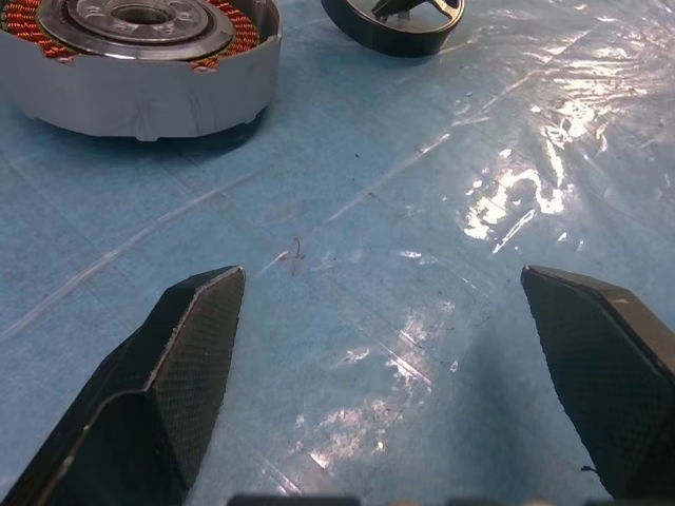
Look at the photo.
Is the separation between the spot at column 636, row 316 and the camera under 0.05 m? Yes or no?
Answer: no
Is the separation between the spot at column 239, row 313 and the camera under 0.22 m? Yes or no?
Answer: yes
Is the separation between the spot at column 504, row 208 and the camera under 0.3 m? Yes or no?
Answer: yes
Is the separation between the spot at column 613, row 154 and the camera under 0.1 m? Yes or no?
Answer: no
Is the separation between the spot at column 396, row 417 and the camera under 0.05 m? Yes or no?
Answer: no
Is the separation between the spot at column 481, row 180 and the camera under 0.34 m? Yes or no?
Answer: yes
